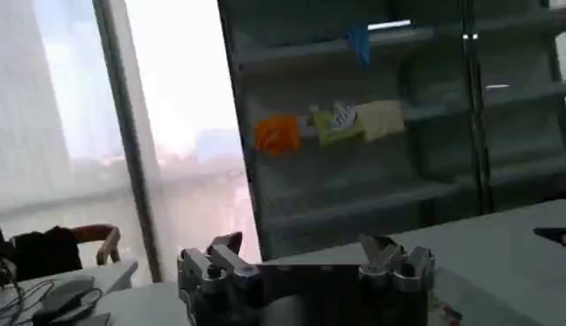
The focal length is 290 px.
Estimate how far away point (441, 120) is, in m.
1.377
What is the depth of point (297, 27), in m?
1.596
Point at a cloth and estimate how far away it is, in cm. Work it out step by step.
Pixel: (380, 113)
Opposite edges: (376, 101), (386, 134)
Size in the image = √((386 − 376)² + (134 − 101)²) = 34 px
Actual size ≈ 14.9 cm
Depth = focal length × actual size / size in the image = 290 × 14.9 / 34 = 127.1 cm
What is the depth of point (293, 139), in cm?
119.9
